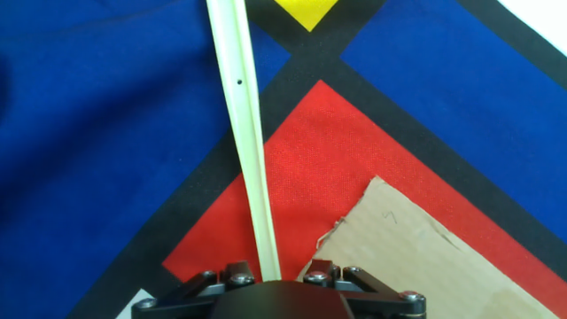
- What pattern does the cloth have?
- Bold color blocks separated by black bands
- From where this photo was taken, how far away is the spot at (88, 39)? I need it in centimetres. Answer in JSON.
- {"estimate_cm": 27.5}
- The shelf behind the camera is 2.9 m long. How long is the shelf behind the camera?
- 2.9 m
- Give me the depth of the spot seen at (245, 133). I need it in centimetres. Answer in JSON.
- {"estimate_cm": 27.1}
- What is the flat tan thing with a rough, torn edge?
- A piece of cardboard
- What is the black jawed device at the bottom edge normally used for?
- It is a gripper, used for grasping and holding objects.
